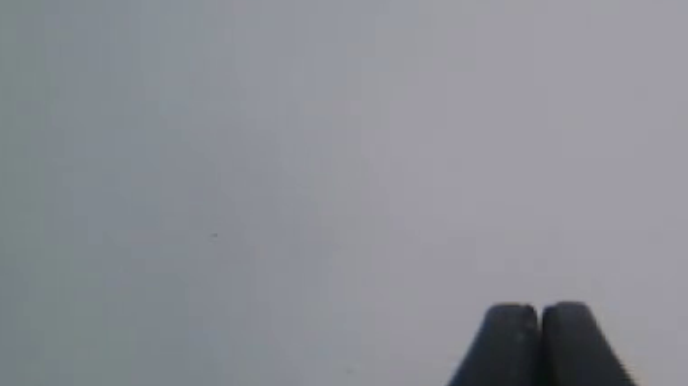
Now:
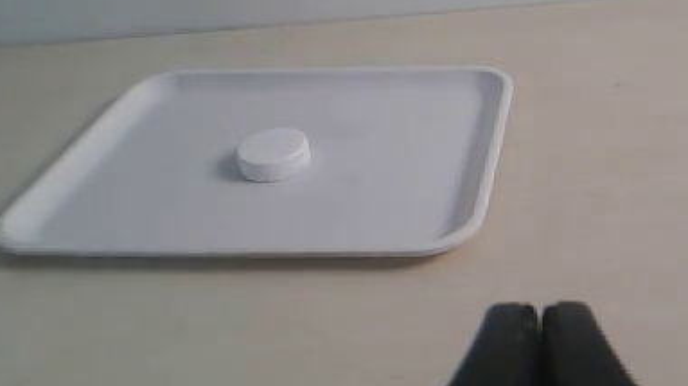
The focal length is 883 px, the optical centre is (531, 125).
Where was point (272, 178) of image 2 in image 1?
out of view
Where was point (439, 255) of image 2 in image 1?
out of view
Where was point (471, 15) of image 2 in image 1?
out of view
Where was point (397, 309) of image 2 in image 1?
out of view
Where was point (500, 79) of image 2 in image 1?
out of view
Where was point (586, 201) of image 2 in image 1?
out of view
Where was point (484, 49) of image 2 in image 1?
out of view
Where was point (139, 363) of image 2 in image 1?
out of view
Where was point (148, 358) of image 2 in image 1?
out of view
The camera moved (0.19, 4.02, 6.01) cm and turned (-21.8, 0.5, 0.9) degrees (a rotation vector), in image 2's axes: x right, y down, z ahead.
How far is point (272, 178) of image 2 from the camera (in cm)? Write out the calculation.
In image 1: out of view, so can't triangulate
Estimated depth ≈ 50.4 cm
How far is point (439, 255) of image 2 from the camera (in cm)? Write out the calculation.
In image 1: out of view, so can't triangulate
Estimated depth ≈ 43.8 cm
